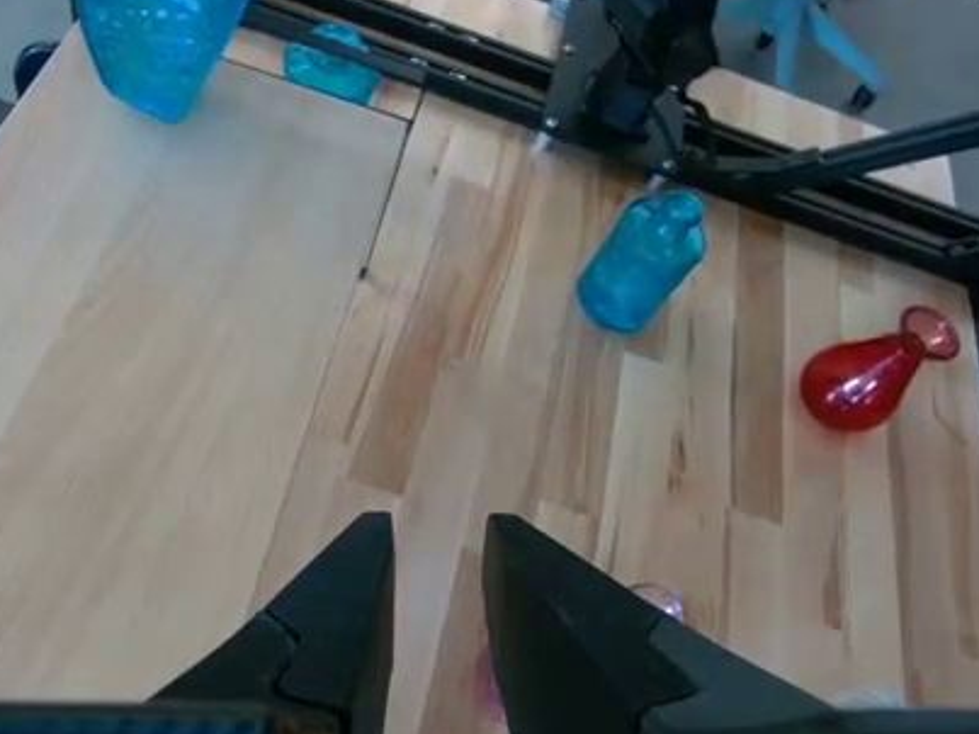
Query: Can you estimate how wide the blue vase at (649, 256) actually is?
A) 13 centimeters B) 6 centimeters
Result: B
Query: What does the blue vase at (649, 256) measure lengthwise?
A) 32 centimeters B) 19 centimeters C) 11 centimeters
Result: C
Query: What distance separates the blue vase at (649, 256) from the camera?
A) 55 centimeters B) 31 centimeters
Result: A
